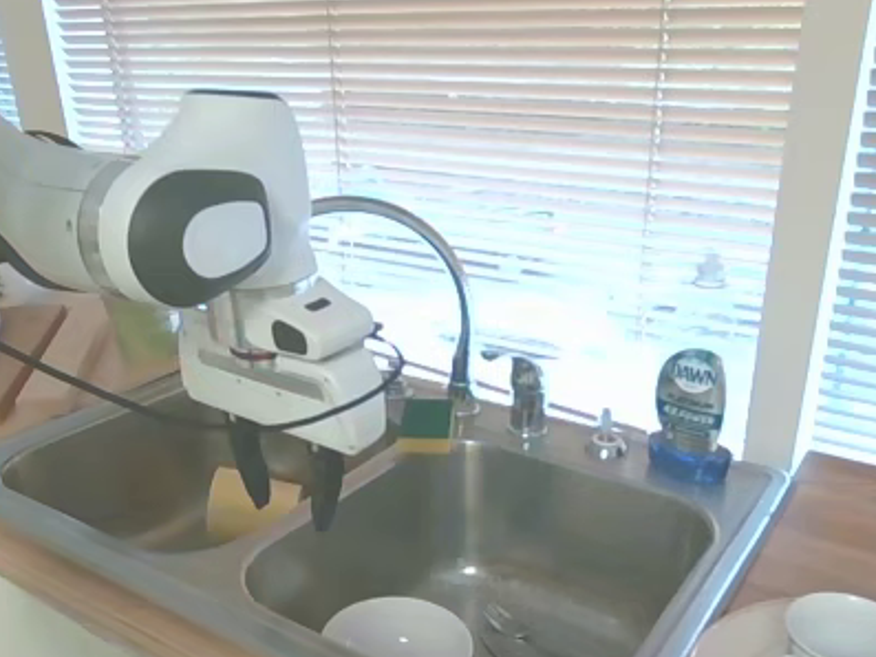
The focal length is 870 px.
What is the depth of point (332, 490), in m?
0.704
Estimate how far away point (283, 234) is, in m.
0.607
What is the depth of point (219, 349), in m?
0.696
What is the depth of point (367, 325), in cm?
63.6
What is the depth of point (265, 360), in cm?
65.3
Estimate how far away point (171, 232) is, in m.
0.515
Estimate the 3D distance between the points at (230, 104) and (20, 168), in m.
0.139
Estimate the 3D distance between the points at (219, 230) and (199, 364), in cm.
20.6
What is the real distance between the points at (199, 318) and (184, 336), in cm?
2.2
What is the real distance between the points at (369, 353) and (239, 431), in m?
0.160
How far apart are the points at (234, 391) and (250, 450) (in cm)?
6.5
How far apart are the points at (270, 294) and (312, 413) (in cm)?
9.5
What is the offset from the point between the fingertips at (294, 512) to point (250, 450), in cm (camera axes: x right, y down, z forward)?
-3.7, -5.4, -0.8
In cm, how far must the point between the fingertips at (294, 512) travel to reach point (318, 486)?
6.9
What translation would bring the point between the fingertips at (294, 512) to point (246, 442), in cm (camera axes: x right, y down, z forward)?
-3.9, -6.2, -1.5
